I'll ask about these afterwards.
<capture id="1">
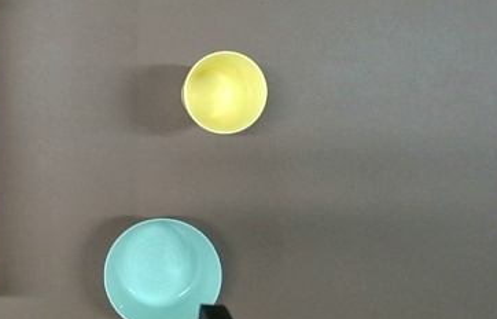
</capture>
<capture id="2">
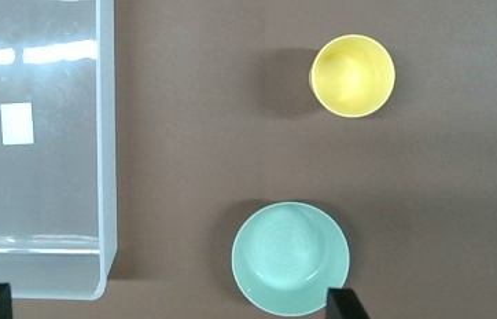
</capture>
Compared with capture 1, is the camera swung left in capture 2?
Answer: Yes.
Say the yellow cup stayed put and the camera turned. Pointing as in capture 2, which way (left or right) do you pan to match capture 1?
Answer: Right.
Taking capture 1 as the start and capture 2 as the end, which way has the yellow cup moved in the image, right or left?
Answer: Right.
